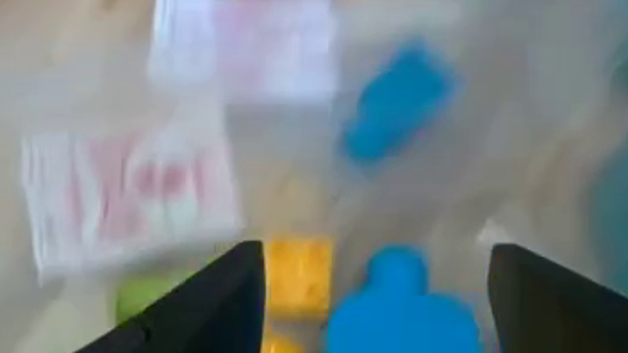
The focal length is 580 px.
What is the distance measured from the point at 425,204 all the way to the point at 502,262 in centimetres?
19.3

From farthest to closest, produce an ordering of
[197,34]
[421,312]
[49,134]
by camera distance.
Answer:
[197,34], [49,134], [421,312]

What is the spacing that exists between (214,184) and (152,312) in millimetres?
192

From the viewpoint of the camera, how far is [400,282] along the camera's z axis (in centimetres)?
24.6

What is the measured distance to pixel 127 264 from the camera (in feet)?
0.828

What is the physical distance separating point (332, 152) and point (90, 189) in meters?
0.117

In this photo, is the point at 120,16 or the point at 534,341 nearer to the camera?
the point at 534,341

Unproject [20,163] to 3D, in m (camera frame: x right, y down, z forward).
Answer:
(-0.131, -0.006, 0.261)

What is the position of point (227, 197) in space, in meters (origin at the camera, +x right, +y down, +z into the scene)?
(-0.039, 0.009, 0.264)

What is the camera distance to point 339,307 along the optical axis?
23.9 cm

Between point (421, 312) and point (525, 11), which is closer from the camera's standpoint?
point (421, 312)

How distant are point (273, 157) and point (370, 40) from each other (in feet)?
0.293

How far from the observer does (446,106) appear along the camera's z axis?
12.28 inches

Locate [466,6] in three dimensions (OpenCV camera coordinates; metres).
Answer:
(0.090, -0.100, 0.336)

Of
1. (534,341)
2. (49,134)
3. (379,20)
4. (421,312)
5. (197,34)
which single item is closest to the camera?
(534,341)

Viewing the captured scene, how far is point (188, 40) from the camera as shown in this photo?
0.290 metres

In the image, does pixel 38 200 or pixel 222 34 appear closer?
pixel 38 200

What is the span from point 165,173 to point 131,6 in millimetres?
108

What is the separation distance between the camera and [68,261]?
0.812ft

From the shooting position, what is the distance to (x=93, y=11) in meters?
0.311

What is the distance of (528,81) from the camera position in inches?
12.68

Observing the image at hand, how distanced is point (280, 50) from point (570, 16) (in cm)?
18.0

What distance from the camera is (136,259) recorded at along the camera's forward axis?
25.2 centimetres
